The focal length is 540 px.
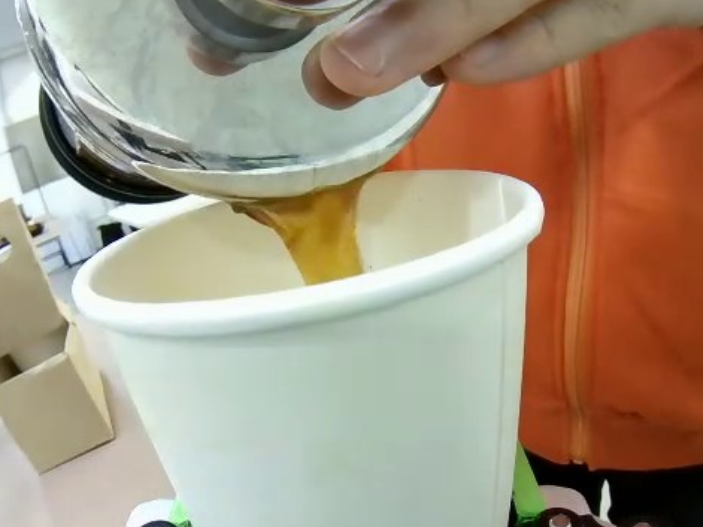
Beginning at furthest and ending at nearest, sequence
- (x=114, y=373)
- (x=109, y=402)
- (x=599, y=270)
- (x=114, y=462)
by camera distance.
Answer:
(x=114, y=373) > (x=109, y=402) > (x=114, y=462) > (x=599, y=270)

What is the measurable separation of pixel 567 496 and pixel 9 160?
649.0 cm

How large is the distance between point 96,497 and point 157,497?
5.8 centimetres

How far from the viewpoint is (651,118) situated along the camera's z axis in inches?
9.00

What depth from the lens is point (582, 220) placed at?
268 mm

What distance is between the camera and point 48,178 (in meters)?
5.550

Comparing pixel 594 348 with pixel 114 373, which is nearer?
pixel 594 348

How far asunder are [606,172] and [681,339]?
9.9cm

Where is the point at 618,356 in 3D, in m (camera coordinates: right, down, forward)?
(0.152, 0.050, 0.280)

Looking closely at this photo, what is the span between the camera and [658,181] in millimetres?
235

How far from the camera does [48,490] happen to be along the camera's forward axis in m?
0.371

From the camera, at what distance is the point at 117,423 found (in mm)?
453

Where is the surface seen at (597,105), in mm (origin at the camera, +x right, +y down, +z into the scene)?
(122, -80, 244)

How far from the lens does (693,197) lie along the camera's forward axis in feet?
0.746

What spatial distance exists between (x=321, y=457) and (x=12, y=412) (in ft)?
1.375

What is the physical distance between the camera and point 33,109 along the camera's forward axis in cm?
540.5

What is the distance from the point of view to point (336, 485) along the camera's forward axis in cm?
7.0

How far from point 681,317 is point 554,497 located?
0.394 ft

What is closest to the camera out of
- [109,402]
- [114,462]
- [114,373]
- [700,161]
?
[700,161]

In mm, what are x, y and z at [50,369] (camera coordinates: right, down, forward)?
(-243, 82, 387)

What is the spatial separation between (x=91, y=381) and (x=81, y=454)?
0.070 m

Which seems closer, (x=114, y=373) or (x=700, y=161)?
(x=700, y=161)

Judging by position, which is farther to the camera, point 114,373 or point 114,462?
point 114,373
